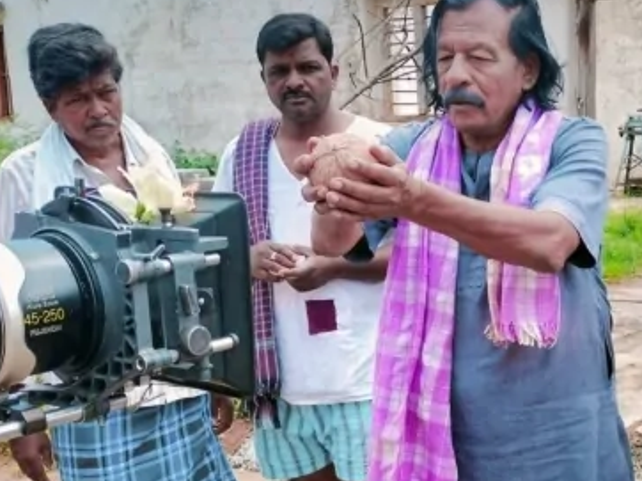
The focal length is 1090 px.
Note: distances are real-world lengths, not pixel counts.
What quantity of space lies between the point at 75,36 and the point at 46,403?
146 centimetres

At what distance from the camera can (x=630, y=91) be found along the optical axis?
16.7m

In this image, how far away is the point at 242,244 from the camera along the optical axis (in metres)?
1.63

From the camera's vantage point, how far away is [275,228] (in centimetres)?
284

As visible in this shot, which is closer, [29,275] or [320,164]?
[29,275]

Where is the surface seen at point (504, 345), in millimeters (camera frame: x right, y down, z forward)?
(336, 191, 1971)

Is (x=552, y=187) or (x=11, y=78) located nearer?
(x=552, y=187)

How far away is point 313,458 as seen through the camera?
9.27 ft

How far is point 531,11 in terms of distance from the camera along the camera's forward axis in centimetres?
205

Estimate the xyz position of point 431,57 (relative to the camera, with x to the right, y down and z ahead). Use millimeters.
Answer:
(215, -347, 2118)

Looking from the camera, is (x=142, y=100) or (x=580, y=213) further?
(x=142, y=100)

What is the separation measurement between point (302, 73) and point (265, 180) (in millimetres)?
283

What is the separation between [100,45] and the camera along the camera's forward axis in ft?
8.97

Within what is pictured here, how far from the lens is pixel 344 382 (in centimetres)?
276

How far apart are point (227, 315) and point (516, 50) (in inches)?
31.8

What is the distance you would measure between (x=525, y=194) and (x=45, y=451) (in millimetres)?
1646

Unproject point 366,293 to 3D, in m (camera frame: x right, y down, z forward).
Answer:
(0.12, 0.14, 2.78)

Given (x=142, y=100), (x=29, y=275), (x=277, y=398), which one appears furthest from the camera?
(x=142, y=100)

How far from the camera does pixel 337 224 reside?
2203mm

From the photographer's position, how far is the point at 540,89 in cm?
209

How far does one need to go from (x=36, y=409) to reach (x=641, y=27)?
16.5m

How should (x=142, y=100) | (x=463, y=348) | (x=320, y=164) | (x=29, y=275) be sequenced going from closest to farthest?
(x=29, y=275) → (x=320, y=164) → (x=463, y=348) → (x=142, y=100)

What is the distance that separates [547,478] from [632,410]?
10.3 feet
